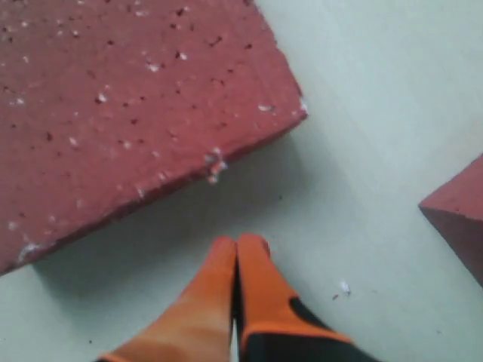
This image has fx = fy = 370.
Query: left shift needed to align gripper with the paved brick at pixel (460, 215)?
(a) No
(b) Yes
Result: (a) No
